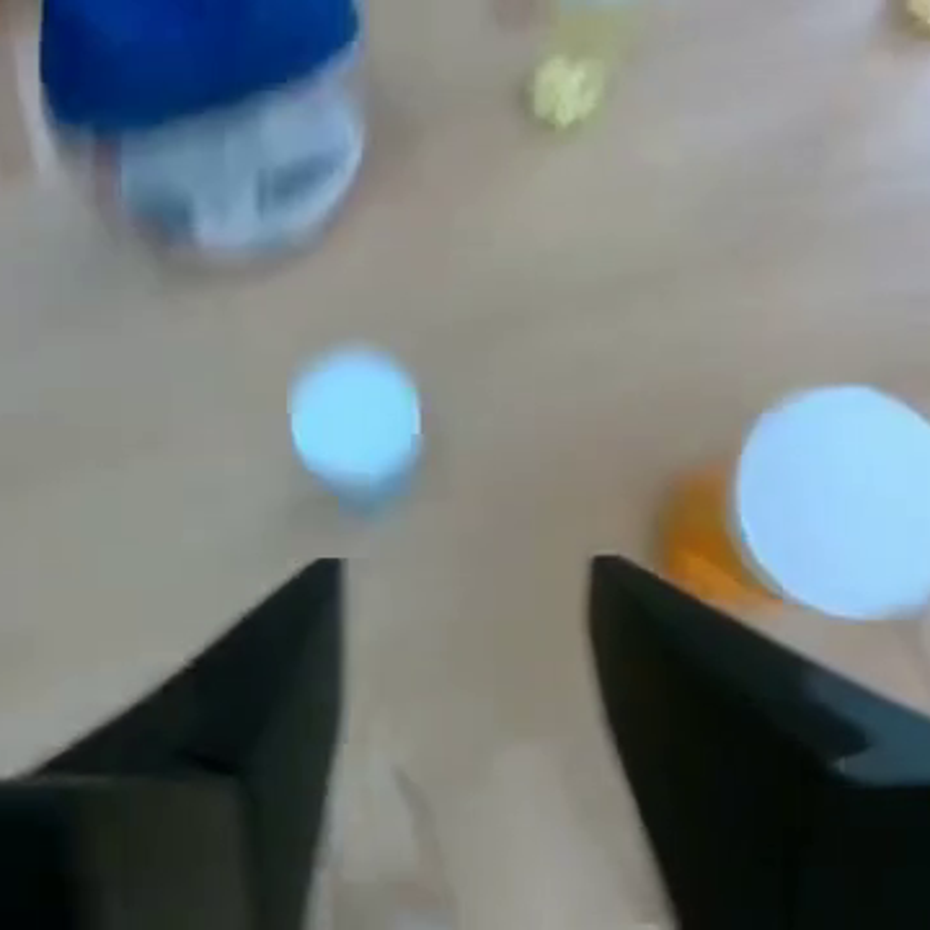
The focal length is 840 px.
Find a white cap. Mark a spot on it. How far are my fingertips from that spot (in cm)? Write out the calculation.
Where the fingertips would meet: at (485, 600), depth: about 10.9 cm
White cap: at (851, 489), depth: about 15.8 cm
Forward = object depth - fingertip depth = 15.8 - 10.9 = 4.9 cm
Right of the fingertips: about 7.4 cm
Down from the fingertips: about -1.2 cm
Straight-line distance = sqrt(forward^2 + right^2 + down^2) = sqrt(4.9^2 + 7.4^2 + (-1.2)^2) = 9.0 cm
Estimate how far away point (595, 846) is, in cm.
20.7
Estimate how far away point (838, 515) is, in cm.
15.7
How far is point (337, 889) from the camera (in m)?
0.206
